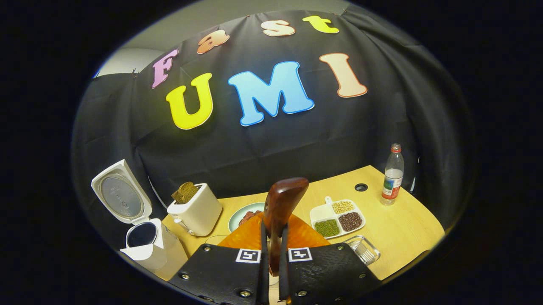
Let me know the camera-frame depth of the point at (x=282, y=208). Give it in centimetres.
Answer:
roughly 8.6 centimetres
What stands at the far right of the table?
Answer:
a bottle
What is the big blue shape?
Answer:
It is a letter M.
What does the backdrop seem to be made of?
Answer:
fabric
